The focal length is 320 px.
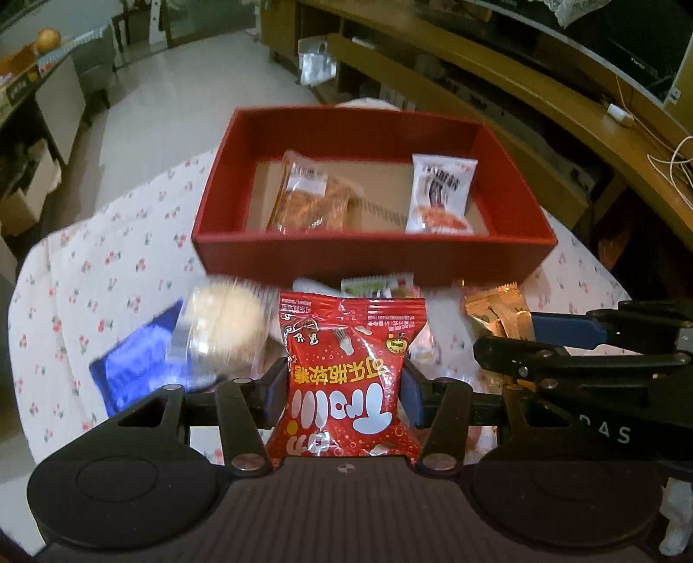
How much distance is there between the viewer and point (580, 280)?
0.985ft

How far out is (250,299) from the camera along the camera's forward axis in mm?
208

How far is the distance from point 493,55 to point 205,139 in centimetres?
82.3

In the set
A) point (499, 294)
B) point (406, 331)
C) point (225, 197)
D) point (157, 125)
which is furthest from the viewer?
point (157, 125)

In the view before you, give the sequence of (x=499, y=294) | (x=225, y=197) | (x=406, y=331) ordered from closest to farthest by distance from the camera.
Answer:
(x=406, y=331)
(x=499, y=294)
(x=225, y=197)

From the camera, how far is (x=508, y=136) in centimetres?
36.7

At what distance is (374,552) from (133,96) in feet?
5.767

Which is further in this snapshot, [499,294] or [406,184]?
[406,184]

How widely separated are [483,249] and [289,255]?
14.2 centimetres

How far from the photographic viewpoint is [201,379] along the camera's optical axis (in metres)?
0.185

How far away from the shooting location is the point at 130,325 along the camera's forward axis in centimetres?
22.9

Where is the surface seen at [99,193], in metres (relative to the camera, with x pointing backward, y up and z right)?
(-0.710, 0.287, -0.723)

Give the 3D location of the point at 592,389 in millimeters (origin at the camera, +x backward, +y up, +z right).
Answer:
(-80, -32, 81)

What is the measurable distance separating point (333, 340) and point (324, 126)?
267mm

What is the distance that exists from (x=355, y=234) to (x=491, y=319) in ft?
0.331

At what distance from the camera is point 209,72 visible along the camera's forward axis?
1.191 meters

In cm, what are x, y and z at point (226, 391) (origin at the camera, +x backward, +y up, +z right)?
(-9.2, -3.1, -3.7)

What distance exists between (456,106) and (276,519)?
20.85 inches

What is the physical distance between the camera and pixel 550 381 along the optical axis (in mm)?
96

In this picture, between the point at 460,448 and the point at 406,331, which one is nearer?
the point at 460,448

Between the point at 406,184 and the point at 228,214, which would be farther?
the point at 406,184

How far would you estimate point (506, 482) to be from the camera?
50mm

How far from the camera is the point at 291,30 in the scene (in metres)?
0.883
